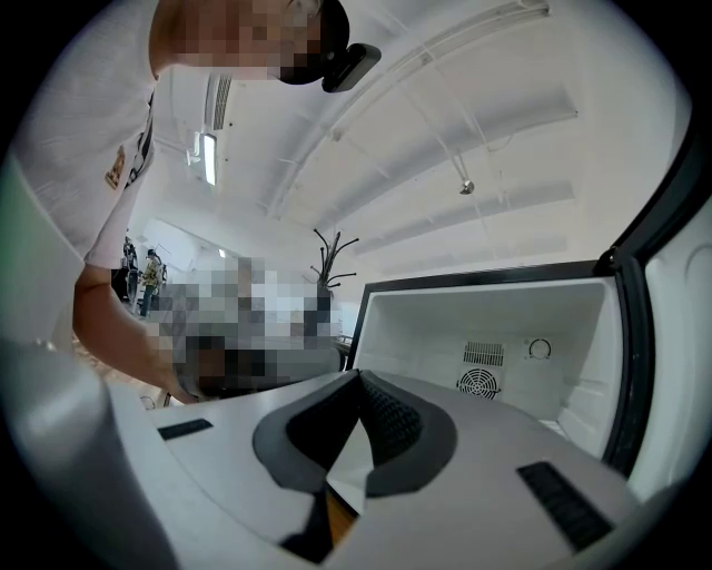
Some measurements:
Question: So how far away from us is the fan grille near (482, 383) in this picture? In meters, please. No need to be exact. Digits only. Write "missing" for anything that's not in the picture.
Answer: 0.3

